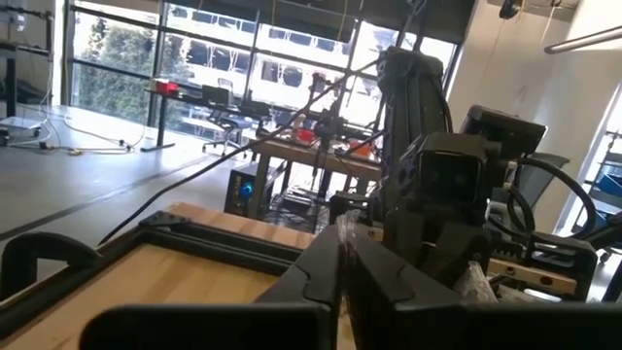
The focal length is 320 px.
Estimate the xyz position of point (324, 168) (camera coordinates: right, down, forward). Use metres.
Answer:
(0.062, -0.052, 1.756)

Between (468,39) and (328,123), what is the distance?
302.4 cm

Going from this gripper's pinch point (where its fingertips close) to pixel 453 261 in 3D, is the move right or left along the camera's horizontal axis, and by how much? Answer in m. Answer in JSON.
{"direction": "right", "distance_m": 0.080}

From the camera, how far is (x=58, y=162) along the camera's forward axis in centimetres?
297.8

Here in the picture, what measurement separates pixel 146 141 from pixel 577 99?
17.822 ft

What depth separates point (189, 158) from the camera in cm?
410.7

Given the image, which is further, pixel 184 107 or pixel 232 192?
pixel 184 107

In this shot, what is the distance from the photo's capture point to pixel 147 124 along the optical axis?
428.8 centimetres

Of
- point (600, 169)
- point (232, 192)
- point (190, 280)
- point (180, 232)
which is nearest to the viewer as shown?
point (190, 280)

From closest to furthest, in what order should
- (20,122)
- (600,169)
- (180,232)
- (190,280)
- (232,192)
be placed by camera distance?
(190,280) → (180,232) → (232,192) → (20,122) → (600,169)

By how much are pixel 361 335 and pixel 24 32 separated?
15.130 ft

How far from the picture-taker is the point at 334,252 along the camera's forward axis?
0.268 ft

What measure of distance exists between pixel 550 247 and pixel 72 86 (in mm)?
5435

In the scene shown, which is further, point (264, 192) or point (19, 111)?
point (19, 111)

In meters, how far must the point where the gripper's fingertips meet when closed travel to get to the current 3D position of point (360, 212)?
0.169

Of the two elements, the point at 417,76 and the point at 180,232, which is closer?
the point at 417,76

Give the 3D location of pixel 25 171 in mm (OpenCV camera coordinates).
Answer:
(-2415, -54, 2616)

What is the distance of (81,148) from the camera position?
11.100ft

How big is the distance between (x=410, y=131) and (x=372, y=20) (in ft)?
13.014

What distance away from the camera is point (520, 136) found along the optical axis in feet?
0.868

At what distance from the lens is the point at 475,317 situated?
3.5 centimetres

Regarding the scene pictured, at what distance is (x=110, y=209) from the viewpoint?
234.1cm

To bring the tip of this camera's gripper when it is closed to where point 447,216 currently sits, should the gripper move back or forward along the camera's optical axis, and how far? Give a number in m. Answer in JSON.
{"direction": "forward", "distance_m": 0.129}

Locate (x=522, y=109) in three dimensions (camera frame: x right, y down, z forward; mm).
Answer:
(2776, -910, 4133)

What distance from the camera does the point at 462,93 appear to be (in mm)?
4162

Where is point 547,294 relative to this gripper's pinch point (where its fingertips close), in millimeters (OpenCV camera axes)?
(148, 59, 100)

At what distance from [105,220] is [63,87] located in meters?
3.056
